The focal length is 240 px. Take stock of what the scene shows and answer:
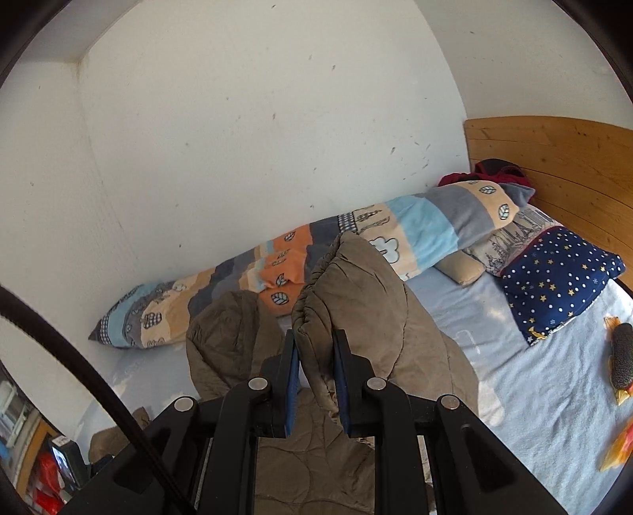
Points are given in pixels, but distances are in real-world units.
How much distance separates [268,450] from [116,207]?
1491 millimetres

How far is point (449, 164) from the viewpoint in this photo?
0.95m

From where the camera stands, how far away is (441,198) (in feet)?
2.04

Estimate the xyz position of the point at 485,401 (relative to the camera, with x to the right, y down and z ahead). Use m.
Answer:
(0.295, 0.219, 0.291)

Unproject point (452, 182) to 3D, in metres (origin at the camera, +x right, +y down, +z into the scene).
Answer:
(0.518, -0.331, 0.739)

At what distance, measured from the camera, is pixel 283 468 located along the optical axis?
0.993 ft

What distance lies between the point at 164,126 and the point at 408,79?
1.19 m

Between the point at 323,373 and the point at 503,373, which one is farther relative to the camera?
the point at 503,373

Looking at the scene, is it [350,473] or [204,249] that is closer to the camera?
[350,473]

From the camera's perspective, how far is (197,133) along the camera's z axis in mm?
915

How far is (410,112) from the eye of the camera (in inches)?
33.43

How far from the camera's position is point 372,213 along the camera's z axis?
0.87 m

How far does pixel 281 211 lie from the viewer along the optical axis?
1092mm

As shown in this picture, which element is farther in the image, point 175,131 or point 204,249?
point 204,249

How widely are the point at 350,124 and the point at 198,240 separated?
933 mm

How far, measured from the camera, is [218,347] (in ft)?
1.86

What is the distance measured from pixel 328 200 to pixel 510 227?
762mm
